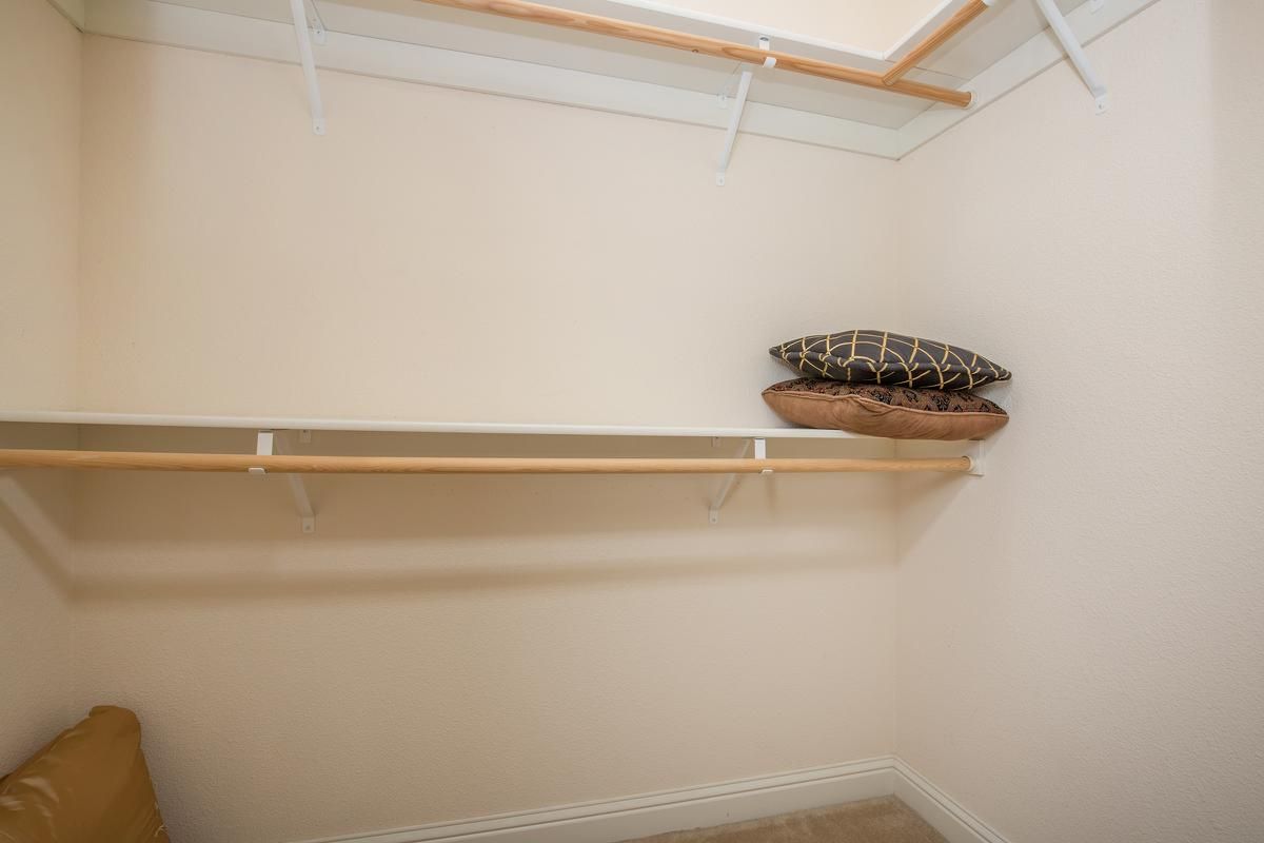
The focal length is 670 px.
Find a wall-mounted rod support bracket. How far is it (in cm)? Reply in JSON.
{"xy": [738, 114], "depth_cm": 132.2}
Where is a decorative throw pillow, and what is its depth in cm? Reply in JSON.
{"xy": [887, 359], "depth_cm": 117.0}
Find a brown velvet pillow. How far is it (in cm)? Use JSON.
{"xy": [885, 409], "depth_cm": 115.4}
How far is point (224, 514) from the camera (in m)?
1.19
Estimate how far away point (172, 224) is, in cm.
117.2
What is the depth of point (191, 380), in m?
1.17
